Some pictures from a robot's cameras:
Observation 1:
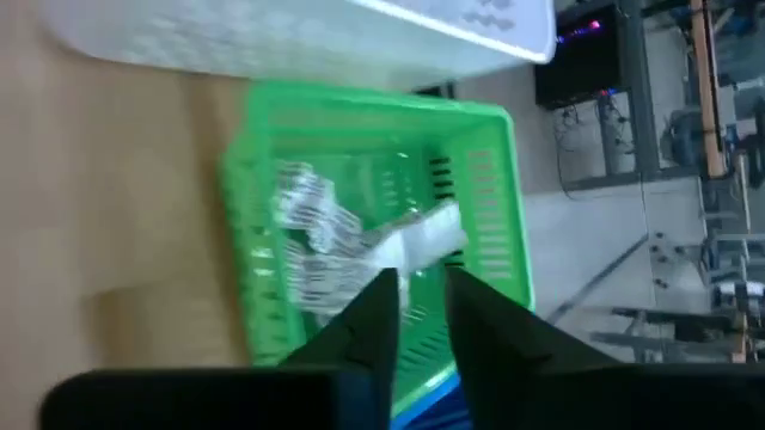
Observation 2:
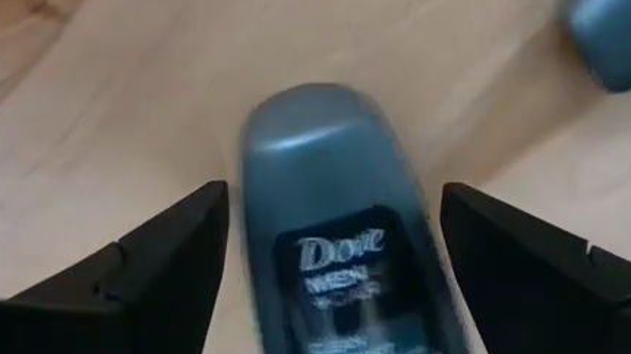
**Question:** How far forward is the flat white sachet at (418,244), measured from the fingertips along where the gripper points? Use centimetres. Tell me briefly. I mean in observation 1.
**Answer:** 7.5 cm.

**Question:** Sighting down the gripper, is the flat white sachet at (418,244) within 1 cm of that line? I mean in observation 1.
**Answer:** nope

